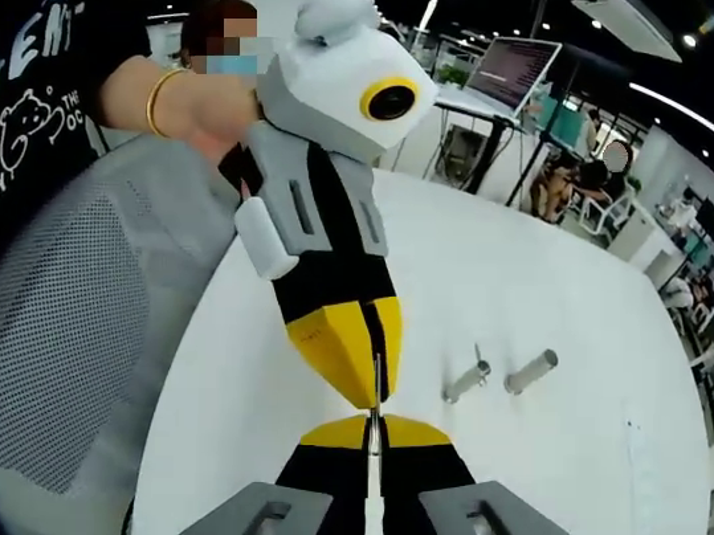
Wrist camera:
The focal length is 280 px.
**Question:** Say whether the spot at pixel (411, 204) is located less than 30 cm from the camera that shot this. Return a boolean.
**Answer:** false

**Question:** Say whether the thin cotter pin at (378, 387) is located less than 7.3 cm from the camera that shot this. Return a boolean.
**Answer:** false

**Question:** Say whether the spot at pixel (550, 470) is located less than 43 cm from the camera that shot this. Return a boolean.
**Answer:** true

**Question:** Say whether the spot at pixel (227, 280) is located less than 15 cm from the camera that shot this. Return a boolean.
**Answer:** false

